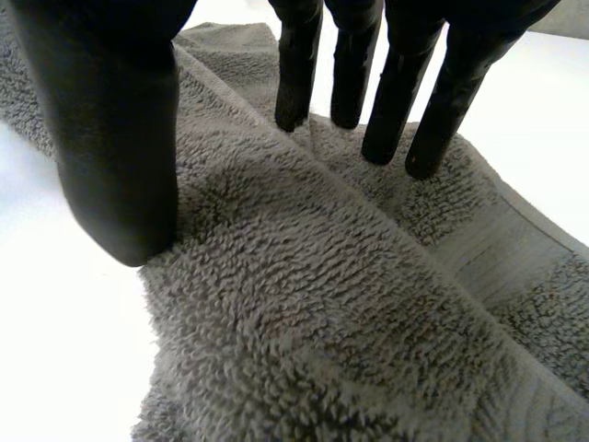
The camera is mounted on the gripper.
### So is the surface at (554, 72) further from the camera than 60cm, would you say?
No.

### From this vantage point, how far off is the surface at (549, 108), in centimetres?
30.0cm.

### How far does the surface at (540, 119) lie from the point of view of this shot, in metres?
0.291m.

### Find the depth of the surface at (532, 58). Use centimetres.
38.1cm.

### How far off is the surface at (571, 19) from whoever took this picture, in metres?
0.450m.

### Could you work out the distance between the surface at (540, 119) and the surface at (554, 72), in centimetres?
10.2cm.

